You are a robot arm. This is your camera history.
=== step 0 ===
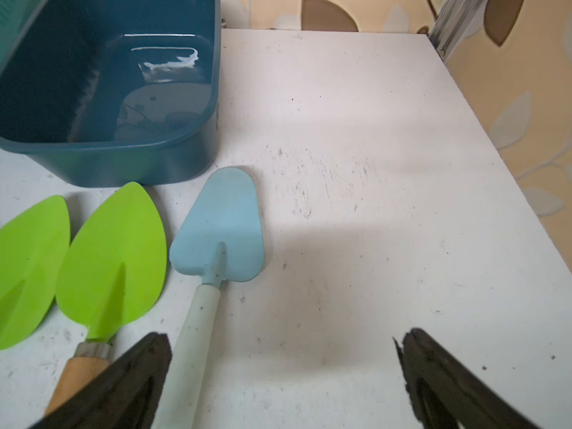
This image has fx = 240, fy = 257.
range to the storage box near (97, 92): 26.4 cm
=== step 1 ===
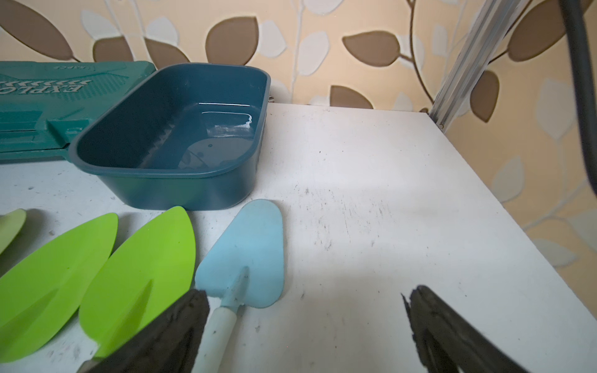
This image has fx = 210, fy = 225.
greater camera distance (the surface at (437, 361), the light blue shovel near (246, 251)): the light blue shovel near (246, 251)
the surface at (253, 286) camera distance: 17.6 cm
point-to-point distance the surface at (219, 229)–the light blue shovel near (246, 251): 4.1 cm
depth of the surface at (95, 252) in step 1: 18.3 cm
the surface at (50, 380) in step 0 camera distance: 15.3 cm
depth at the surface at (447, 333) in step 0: 19.2 cm
